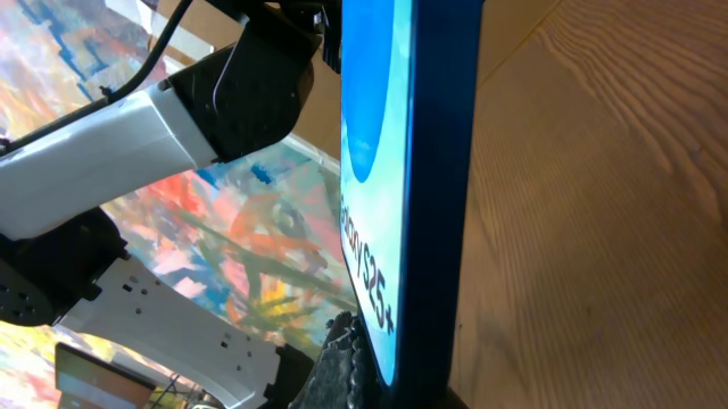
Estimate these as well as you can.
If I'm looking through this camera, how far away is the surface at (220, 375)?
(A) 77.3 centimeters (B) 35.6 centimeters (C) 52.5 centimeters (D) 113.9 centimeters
B
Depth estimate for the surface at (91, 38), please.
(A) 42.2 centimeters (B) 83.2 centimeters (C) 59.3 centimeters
B
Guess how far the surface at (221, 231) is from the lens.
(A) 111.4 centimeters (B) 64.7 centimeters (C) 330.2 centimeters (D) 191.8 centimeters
A
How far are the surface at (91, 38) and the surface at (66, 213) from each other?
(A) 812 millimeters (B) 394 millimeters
A
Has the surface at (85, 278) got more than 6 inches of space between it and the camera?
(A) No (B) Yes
B
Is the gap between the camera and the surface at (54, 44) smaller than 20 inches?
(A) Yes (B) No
B
